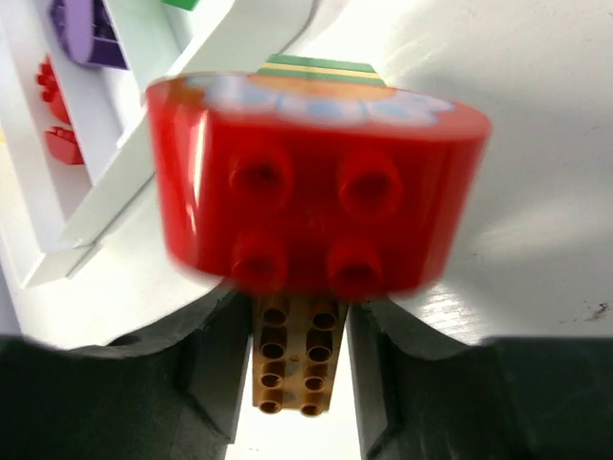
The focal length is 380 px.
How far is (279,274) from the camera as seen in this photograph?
0.085m

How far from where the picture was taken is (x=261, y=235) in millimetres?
82

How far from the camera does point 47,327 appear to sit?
1.808 ft

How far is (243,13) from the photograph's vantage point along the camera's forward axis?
5.84 inches

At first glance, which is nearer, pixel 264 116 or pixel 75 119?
pixel 264 116

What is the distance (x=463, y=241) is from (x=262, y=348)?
8.4 cm

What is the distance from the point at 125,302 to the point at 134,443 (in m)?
0.331

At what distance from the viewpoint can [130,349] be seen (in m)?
0.068

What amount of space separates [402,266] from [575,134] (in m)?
0.079

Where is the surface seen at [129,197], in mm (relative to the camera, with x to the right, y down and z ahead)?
(-148, -24, 300)

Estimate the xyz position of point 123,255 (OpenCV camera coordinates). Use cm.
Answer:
(-17.4, 2.5, 33.9)

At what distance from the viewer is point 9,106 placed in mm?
393

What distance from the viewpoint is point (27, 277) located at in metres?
0.396

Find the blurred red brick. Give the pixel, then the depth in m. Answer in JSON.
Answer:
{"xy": [316, 182], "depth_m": 0.078}

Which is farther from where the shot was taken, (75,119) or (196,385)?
(75,119)

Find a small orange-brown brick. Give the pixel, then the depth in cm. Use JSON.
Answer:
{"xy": [292, 359], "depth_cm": 13.0}

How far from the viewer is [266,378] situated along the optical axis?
13.5 centimetres

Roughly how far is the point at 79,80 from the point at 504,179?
0.307 m

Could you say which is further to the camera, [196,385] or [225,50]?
[225,50]
